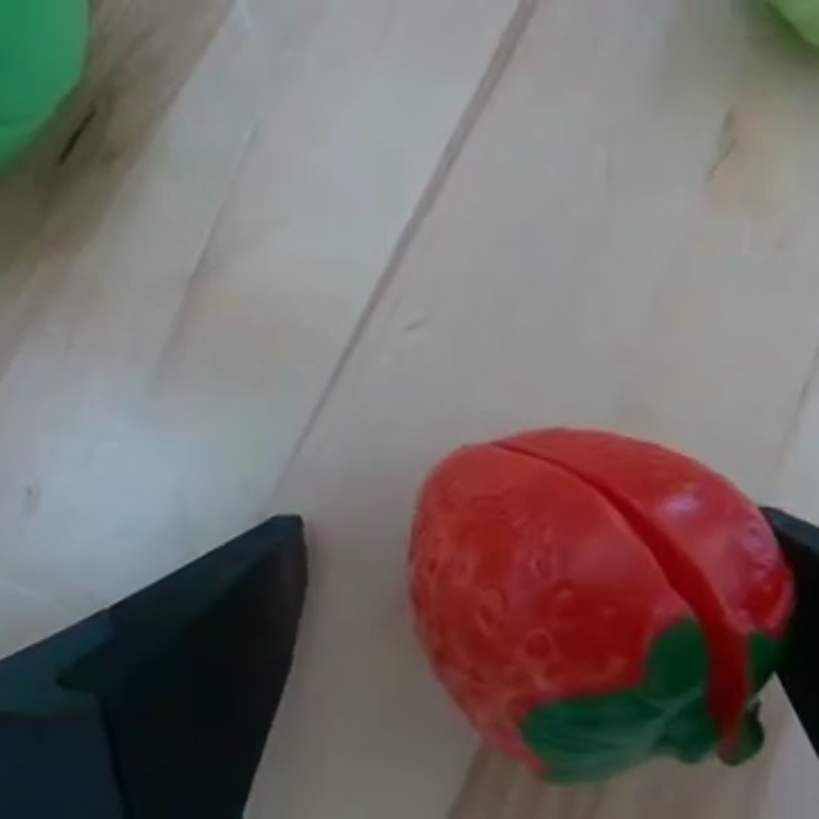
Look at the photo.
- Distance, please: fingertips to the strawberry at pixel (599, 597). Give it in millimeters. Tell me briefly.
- The strawberry at pixel (599, 597) sits 32 millimeters from the gripper's fingertips.
